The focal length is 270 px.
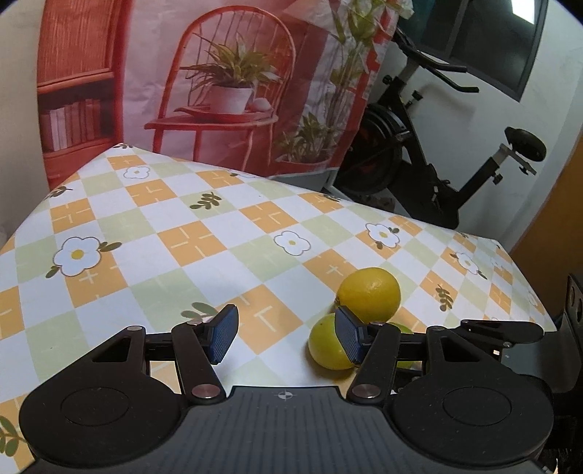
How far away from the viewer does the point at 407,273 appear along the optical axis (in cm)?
33.4

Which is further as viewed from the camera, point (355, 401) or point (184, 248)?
point (184, 248)

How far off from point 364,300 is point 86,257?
26.1 cm

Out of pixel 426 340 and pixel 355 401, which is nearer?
pixel 355 401

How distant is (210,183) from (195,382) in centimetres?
34.0

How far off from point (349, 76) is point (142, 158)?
0.92m

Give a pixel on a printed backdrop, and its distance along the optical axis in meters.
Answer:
(226, 91), 0.667 meters

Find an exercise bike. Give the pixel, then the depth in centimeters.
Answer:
(419, 171), 112.2 centimeters

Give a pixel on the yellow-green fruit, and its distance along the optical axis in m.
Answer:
(324, 346), 0.189 m

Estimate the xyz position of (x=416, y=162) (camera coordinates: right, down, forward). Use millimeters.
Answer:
(609, -393, 1123)

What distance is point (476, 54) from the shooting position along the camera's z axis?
944 millimetres

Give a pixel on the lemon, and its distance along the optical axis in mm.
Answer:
[368,294], 217 mm

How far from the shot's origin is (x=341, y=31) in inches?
28.99

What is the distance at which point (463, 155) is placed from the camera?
114.5 centimetres

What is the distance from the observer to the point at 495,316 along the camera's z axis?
31.1cm

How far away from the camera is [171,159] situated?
40.1 centimetres

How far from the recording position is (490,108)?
37.35 inches

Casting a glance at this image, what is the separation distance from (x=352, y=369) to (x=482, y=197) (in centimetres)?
139.9

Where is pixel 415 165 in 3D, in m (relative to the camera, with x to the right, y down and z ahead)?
(0.606, -0.377, 1.132)

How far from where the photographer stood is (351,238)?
35.9 cm

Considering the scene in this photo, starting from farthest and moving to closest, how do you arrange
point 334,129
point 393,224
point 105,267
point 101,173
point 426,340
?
1. point 334,129
2. point 393,224
3. point 101,173
4. point 105,267
5. point 426,340
